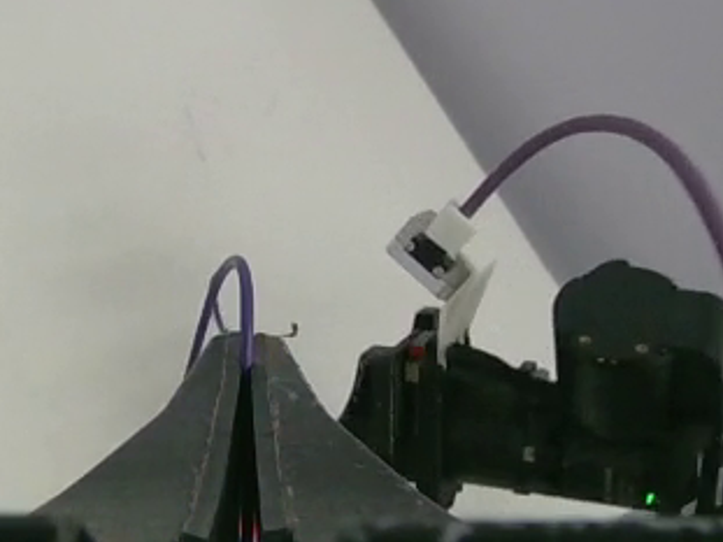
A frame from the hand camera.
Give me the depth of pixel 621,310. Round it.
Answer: 16in
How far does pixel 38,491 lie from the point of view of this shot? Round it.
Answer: 22in
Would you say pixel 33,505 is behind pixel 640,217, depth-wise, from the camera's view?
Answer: no
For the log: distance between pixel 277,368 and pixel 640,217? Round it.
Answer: 33in
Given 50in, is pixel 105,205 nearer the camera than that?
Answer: yes
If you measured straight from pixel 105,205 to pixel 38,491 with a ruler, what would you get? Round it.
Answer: 9in
